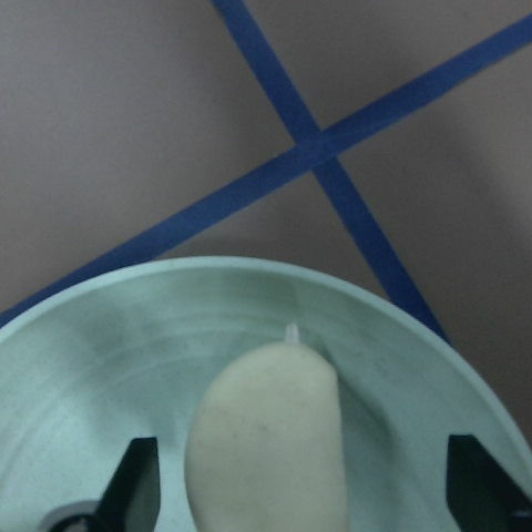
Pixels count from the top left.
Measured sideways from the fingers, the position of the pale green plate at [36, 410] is 3.3 in left.
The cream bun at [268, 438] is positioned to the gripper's left.
